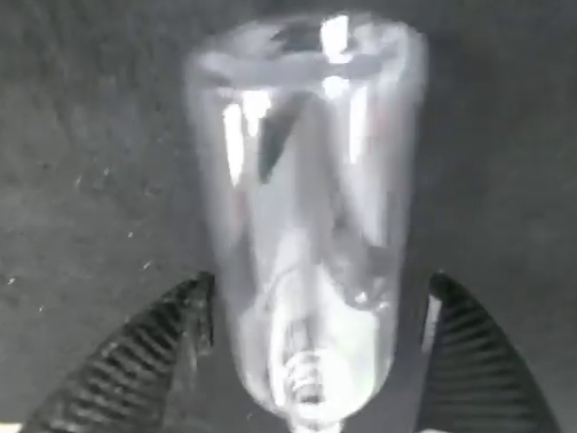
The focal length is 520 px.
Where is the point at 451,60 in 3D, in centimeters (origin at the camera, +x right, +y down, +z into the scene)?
(3.6, -3.4, 11.7)

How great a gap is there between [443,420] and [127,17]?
0.347ft

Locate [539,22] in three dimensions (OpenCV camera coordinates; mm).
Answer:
(52, -40, 112)

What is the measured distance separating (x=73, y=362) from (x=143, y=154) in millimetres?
100

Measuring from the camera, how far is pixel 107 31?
0.121m

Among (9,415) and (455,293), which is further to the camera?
(9,415)

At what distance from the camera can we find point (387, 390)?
0.602 feet

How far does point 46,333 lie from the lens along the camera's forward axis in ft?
0.608

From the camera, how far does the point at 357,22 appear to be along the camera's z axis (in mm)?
113

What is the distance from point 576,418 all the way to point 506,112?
0.118m

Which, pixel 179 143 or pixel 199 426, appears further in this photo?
pixel 199 426

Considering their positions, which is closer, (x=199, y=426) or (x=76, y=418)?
(x=76, y=418)

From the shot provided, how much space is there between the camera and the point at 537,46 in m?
0.114

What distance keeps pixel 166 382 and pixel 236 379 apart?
100 mm

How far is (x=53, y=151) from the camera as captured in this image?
14.1 cm

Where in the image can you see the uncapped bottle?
[306, 181]

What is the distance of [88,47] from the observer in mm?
123

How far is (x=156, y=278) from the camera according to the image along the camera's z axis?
6.45 inches
